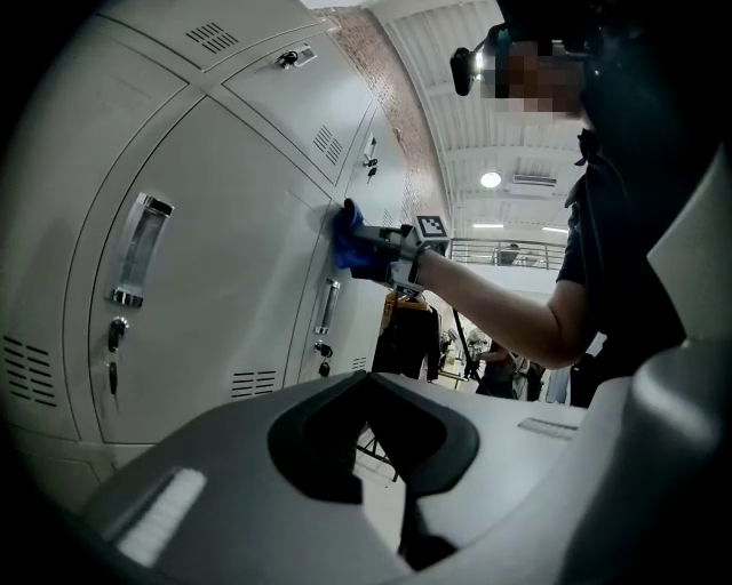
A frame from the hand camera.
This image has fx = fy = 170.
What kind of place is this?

Indoor room with a high white ceiling

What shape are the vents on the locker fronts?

They are narrow slots set in rows.

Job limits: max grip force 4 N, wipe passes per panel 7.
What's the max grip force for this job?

4 N

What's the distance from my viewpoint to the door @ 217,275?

Looks like 163 millimeters.

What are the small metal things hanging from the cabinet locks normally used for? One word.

Unlocking

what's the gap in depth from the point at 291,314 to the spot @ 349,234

Depth difference is 69 millimeters.

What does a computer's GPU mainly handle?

Graphics and parallel computation

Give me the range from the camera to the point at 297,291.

266 millimeters.

